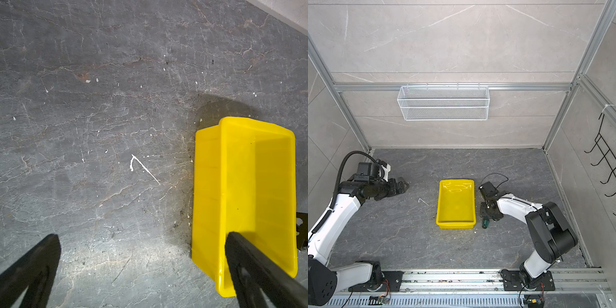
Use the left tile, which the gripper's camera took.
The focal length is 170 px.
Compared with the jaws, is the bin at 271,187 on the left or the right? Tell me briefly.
Easy: right.
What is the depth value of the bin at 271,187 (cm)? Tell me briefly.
Looks like 34.0 cm.
